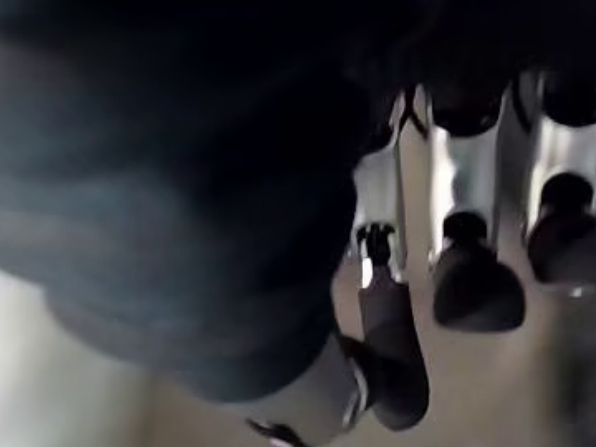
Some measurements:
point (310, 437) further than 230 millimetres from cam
nope
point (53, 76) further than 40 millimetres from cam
yep
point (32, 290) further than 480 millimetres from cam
nope
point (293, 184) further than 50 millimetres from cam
yep
